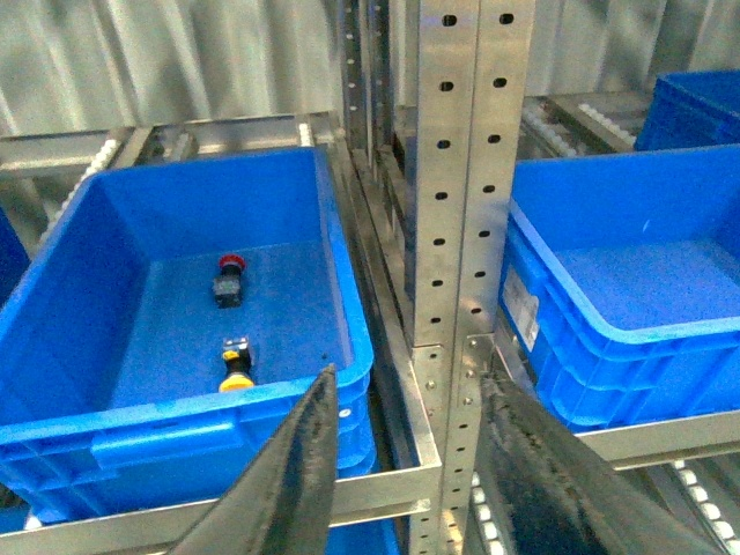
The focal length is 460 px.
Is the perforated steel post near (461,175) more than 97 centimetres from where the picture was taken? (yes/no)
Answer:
no
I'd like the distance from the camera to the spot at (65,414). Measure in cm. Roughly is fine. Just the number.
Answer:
48
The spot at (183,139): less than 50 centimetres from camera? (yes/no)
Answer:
no
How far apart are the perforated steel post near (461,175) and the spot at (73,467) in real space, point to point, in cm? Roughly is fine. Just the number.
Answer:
40
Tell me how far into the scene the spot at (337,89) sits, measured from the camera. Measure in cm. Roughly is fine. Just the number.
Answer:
106
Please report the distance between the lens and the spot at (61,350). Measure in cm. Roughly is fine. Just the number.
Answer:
49
